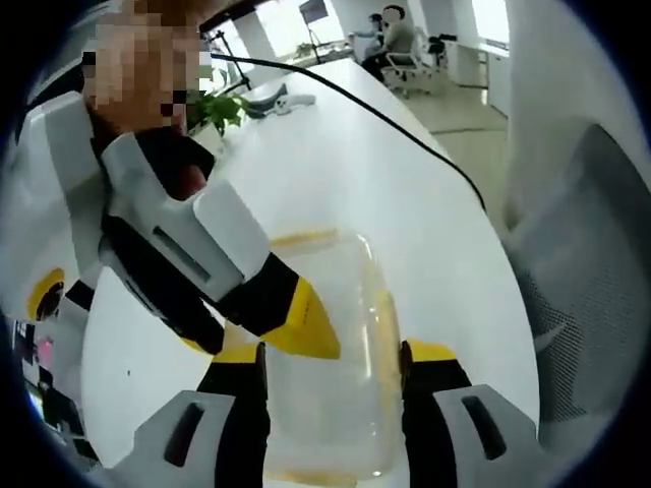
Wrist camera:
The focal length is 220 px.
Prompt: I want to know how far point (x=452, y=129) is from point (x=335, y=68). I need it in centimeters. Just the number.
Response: 139.8

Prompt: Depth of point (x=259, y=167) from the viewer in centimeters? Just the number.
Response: 40.2

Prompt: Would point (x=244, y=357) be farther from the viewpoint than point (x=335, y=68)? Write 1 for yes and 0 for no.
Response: 0

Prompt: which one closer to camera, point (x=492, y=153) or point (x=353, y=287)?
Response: point (x=353, y=287)

